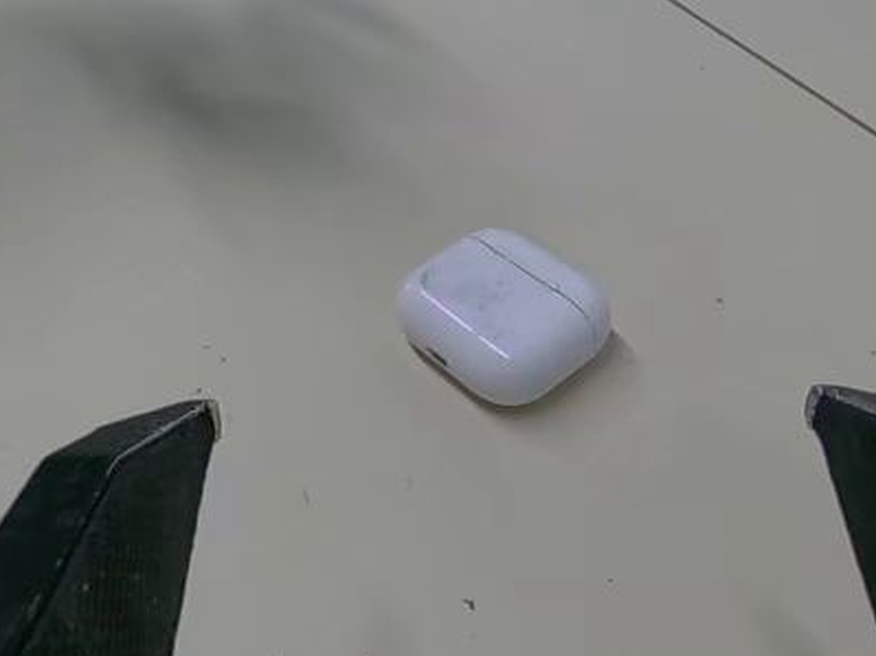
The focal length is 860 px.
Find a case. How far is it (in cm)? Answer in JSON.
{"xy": [506, 314], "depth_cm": 20.8}
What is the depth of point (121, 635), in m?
0.07
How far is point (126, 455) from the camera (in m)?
0.08
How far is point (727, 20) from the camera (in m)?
0.34
